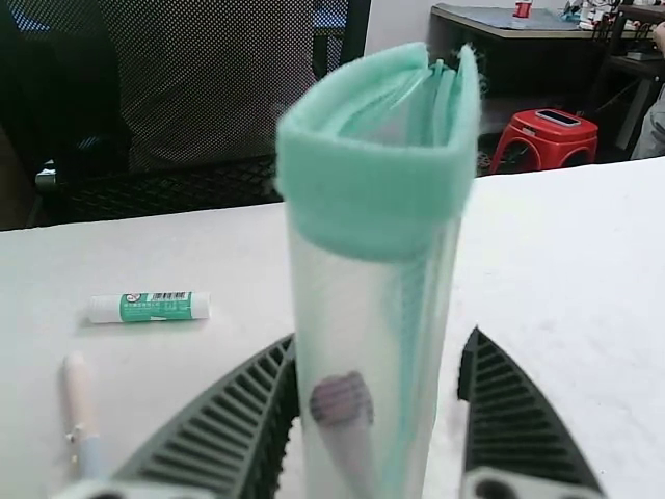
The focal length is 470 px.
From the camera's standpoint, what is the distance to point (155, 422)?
0.28m

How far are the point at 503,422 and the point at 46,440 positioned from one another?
26.8cm

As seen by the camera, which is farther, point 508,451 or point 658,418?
point 658,418

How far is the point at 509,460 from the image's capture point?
0.09m

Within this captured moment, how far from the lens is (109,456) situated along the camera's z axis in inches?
10.11

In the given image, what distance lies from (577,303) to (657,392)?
93 mm

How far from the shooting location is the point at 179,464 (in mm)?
85

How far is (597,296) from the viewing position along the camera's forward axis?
1.345ft

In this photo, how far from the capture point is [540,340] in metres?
0.36

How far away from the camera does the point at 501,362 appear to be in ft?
0.37

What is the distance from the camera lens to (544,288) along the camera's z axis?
0.41 m

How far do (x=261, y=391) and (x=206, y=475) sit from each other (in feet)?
0.08

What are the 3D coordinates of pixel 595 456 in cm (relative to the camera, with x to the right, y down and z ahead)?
(16.4, 12.8, 28.4)

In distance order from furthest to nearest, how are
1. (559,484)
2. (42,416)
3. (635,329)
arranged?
(635,329) > (42,416) > (559,484)

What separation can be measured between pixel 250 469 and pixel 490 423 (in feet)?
0.16

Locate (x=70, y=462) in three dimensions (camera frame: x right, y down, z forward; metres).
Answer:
(-0.138, 0.118, 0.257)

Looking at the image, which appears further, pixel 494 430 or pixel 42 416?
pixel 42 416
